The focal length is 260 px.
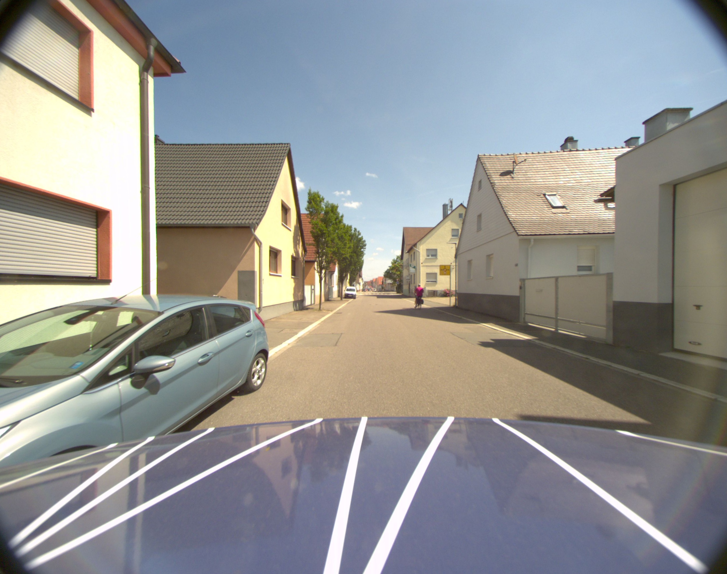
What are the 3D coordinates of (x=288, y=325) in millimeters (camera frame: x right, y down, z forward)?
(-3395, 1578, 11354)

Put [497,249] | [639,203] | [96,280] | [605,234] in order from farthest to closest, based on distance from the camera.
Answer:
[497,249], [605,234], [639,203], [96,280]

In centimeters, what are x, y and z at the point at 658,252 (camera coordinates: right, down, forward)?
(637, -81, 555)

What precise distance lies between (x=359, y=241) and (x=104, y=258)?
24.7 metres

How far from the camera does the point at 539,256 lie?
10829 millimetres

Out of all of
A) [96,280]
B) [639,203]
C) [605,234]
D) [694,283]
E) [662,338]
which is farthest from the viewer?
[605,234]

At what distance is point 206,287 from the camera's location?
1033 centimetres

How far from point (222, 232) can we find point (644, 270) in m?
13.4

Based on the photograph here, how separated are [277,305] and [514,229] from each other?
11.6m

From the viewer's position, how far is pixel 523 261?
1090 centimetres

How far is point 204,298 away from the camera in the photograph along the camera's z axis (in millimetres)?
10337

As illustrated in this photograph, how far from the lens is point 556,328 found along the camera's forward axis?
8.75 metres

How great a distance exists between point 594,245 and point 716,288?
6.74 m

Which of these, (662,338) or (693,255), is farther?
(662,338)

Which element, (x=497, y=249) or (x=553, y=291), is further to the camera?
(x=497, y=249)

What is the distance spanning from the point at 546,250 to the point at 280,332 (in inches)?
448

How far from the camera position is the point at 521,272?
10.9 metres

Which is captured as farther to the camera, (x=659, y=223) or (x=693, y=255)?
(x=659, y=223)

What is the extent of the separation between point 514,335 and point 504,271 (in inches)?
163

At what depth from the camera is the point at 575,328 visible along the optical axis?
7.88 metres

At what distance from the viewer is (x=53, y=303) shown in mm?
3702

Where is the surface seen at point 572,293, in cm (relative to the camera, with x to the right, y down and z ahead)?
(654, 10, 805)

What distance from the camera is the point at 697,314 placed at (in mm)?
5128
